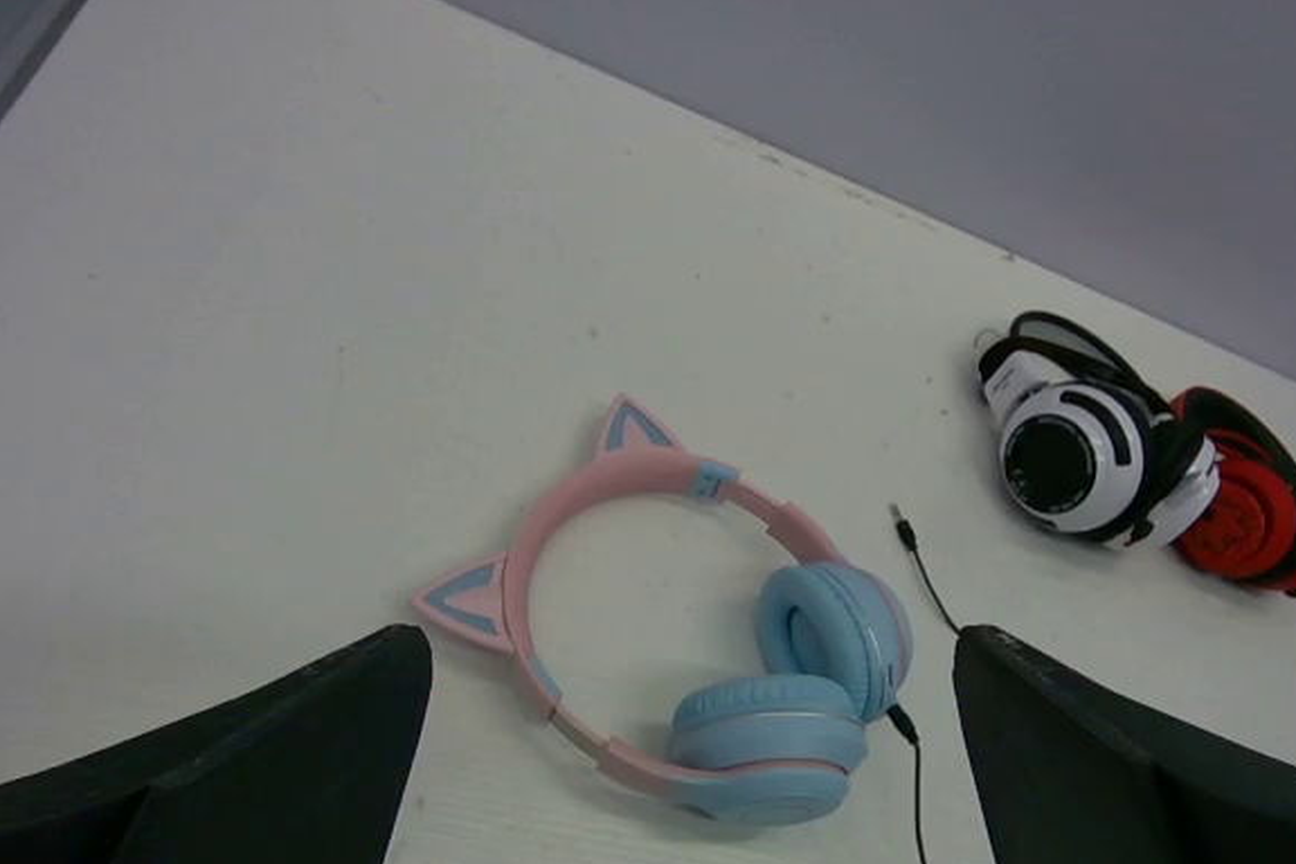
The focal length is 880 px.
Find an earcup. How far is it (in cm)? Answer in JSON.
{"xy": [835, 624], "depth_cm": 41.7}
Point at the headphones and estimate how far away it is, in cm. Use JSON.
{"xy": [766, 748], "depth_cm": 37.6}
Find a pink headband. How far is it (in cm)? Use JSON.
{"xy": [480, 601], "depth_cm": 39.9}
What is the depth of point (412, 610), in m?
0.409
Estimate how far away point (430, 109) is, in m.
0.546
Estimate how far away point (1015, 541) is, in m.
0.603
